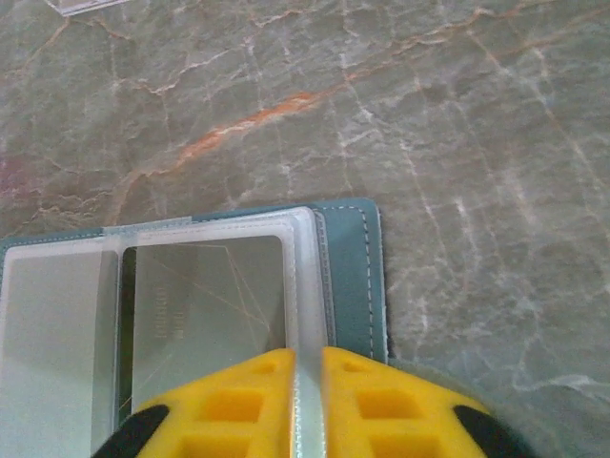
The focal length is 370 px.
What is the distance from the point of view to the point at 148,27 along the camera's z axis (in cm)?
14.6

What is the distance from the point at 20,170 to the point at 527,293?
202 millimetres

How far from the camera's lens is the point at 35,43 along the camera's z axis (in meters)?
0.17

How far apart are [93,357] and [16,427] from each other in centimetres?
4.1

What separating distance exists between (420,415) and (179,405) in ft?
0.14

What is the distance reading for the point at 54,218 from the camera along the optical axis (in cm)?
15.3

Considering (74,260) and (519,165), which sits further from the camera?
(74,260)

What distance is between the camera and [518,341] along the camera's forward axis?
0.08m

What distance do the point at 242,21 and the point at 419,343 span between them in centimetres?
11.7

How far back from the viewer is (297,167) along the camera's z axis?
0.367 ft

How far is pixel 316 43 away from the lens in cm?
11.5

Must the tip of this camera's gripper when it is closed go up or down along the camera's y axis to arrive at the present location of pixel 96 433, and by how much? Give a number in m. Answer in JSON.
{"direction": "down", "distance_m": 0.034}

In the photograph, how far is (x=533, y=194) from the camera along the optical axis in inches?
3.41

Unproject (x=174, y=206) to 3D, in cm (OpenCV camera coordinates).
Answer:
(-4.6, -0.7, 12.9)

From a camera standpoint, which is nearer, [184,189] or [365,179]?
[365,179]

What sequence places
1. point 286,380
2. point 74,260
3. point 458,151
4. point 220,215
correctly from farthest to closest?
point 74,260 → point 220,215 → point 458,151 → point 286,380

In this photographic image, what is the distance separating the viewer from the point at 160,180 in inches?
5.23

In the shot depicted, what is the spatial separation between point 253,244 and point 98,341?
0.231 feet

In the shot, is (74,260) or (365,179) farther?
(74,260)

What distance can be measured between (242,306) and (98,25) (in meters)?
0.14

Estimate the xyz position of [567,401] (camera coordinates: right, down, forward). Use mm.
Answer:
(56, 38, 79)

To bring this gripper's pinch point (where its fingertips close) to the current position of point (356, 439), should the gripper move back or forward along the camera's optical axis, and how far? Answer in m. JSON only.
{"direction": "back", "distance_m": 0.038}

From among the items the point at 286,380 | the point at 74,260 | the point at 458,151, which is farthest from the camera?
the point at 74,260

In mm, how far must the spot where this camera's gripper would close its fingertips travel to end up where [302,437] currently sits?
22

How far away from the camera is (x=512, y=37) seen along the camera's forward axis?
0.305ft

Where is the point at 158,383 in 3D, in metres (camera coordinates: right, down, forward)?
(-0.048, 0.050, 0.117)

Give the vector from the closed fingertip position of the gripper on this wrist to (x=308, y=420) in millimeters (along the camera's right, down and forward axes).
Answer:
(-1, 16, 5)
